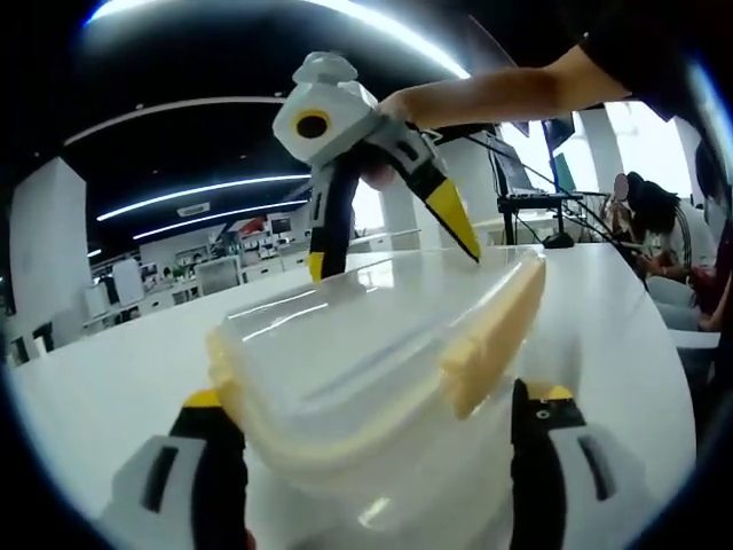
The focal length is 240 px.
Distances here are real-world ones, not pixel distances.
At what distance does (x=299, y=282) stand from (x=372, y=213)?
14.859 feet

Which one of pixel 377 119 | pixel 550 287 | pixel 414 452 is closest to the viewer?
pixel 414 452

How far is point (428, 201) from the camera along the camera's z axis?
0.179 meters

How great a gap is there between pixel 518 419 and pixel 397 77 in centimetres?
353.3

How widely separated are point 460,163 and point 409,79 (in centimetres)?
255.6

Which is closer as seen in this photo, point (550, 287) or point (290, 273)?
point (550, 287)

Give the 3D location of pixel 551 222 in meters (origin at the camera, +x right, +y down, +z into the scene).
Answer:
(1.389, -0.395, 1.453)

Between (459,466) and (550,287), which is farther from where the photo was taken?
(550,287)

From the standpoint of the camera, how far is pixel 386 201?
467.6 centimetres

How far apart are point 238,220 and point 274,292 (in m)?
5.730

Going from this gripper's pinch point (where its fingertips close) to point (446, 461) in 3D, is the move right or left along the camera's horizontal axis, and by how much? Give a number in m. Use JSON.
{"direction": "right", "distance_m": 0.040}

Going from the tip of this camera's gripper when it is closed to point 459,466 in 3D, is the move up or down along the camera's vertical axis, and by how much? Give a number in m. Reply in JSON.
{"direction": "down", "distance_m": 0.044}

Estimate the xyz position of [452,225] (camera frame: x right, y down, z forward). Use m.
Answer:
(0.066, -0.039, 0.184)

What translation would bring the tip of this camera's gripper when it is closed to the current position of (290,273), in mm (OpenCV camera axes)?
(-330, -54, 834)

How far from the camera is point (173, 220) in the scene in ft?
14.088

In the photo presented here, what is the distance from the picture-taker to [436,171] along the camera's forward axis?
0.168 m

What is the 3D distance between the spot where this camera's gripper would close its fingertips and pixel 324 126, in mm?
174

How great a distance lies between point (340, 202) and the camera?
204mm

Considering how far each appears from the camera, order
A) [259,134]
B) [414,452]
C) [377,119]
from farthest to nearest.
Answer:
[259,134]
[377,119]
[414,452]

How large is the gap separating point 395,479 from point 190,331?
0.488 metres

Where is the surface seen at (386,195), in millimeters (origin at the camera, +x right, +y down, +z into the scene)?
(306, -1570, 4642)

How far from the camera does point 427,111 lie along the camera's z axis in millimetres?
202

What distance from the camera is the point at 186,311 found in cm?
60.1

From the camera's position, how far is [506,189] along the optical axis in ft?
2.471

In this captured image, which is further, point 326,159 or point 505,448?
point 326,159

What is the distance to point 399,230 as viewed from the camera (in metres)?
4.634

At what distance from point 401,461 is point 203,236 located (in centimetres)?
643.7
